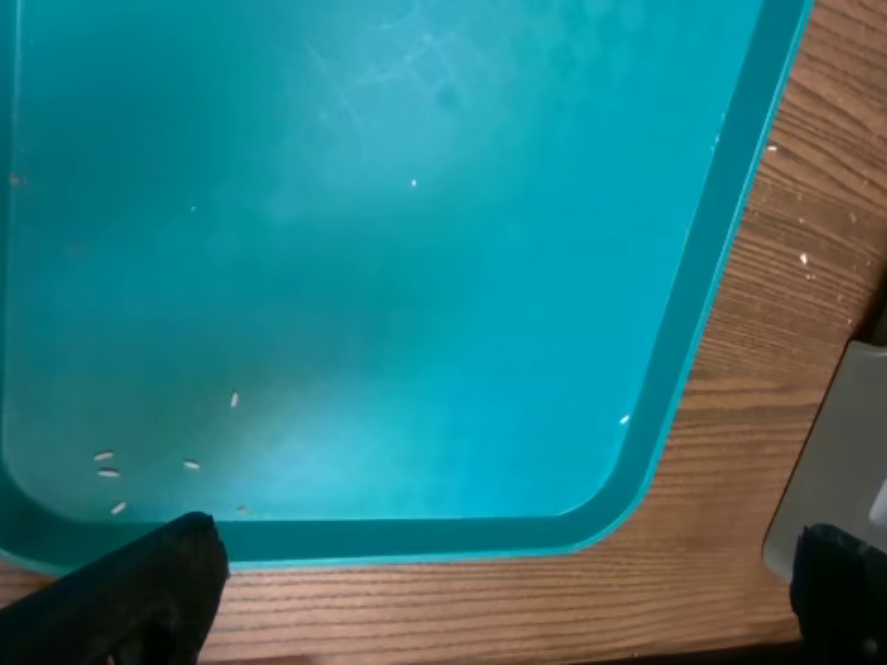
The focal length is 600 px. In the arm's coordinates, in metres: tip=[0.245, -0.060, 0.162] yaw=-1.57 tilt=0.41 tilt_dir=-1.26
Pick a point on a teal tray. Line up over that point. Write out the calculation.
Teal tray: at (329, 228)
Where the gripper would land: (347, 286)
Error right in the image ≈ -0.005 m
Error up in the image ≈ 0.025 m
Image right, in the arm's axes = (cos(yaw), sin(yaw)) = (cos(-1.57), sin(-1.57)) = (0.001, -1.000)
Image up, in the arm's axes = (-sin(yaw), cos(yaw)) = (1.000, 0.001)
Move = error right · image right + error up · image up = -0.005 · (0.001, -1.000) + 0.025 · (1.000, 0.001) = (0.025, 0.005) m
Goal = tip + move = (0.245, -0.060) + (0.025, 0.005) = (0.270, -0.055) m
Length of the move = √(0.025² + 0.005²) = 0.025 m
Lined up to begin with (within 0.02 m)? 0.025 ≥ 0.02, so no
